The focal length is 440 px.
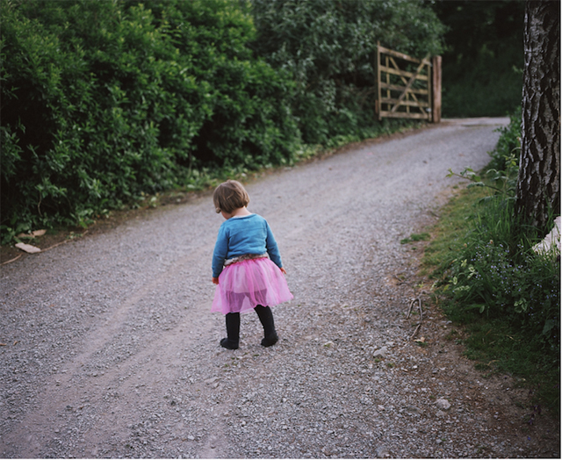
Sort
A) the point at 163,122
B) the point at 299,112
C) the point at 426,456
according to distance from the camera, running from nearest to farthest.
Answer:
1. the point at 426,456
2. the point at 163,122
3. the point at 299,112

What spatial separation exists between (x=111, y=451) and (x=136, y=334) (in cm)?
137

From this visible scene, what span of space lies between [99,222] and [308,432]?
206 inches

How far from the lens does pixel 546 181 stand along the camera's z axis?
12.0 ft

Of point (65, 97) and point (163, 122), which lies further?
point (163, 122)

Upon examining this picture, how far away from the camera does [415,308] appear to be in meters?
3.89

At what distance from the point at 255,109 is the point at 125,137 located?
3.30m

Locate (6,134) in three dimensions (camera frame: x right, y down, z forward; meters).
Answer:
(-3.38, -1.17, 5.47)

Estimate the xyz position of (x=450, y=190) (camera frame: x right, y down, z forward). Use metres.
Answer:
(2.64, -0.61, 6.93)

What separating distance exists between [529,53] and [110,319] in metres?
4.29

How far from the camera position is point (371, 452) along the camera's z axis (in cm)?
249

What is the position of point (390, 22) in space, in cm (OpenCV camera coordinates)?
(324, -616, 1316)

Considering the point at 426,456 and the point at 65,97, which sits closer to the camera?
the point at 426,456

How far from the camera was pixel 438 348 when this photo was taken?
3342mm

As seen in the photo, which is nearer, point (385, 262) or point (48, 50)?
point (385, 262)

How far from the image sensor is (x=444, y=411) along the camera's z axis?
274 centimetres

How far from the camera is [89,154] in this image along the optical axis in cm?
646

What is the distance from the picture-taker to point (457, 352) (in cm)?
326

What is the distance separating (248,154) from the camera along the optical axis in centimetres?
946

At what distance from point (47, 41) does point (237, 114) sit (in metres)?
3.76

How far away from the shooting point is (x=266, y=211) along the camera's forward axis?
7.01 meters

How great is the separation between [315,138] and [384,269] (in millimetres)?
7126

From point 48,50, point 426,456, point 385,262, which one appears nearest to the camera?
point 426,456
